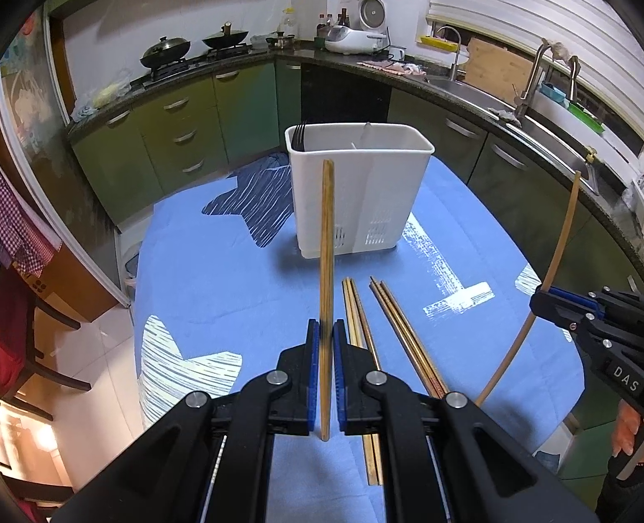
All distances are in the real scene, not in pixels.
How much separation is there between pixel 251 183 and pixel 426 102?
69.0cm

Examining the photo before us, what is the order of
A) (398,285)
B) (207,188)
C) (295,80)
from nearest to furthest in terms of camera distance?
1. (398,285)
2. (207,188)
3. (295,80)

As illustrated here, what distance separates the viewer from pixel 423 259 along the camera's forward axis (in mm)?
341

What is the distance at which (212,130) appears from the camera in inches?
52.04

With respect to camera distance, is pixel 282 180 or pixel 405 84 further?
pixel 405 84

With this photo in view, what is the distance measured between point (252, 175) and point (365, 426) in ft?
1.51

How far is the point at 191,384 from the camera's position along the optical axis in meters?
0.23

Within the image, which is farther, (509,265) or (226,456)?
(509,265)

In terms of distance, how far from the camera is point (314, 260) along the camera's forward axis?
0.34 meters

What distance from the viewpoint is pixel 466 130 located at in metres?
0.65

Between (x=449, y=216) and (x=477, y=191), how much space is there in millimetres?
490

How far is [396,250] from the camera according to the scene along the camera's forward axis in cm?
35.0

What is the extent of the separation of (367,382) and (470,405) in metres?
0.04

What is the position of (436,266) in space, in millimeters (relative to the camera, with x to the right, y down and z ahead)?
(160, 7, 335)

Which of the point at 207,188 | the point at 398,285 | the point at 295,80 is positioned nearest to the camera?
the point at 398,285

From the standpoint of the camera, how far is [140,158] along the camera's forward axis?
3.671ft

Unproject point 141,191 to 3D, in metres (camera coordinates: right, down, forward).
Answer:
(-1.117, -0.436, 1.263)

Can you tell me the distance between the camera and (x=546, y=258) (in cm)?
60.3

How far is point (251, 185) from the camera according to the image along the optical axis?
432 mm

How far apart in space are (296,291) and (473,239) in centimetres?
29.4

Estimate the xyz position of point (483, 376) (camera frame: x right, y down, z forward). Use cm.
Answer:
(19.1, 13.6, 24.0)

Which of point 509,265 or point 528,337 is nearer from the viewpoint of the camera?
point 528,337

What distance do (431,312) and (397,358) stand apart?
0.08 m
